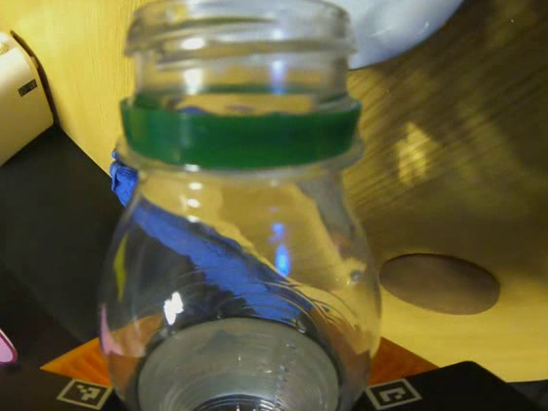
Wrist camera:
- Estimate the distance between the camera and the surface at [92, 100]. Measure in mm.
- In camera coordinates, the surface at [92, 100] has a depth of 323 millimetres.
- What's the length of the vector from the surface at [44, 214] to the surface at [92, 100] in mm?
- The direct distance between the surface at [44, 214] and the surface at [92, 100] works out to 244 millimetres.
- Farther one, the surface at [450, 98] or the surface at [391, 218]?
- Checking the surface at [450, 98] against the surface at [391, 218], the farther from the camera turns out to be the surface at [391, 218].
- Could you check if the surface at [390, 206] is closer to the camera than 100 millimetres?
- No
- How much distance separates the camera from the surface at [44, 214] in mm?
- In this image, the depth of the surface at [44, 214] is roughly 418 millimetres.
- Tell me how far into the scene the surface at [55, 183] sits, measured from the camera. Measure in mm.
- The range from the camera to the surface at [55, 183] is 452 millimetres.
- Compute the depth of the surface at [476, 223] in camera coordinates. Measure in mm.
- In camera coordinates, the surface at [476, 223] has a depth of 173 millimetres.
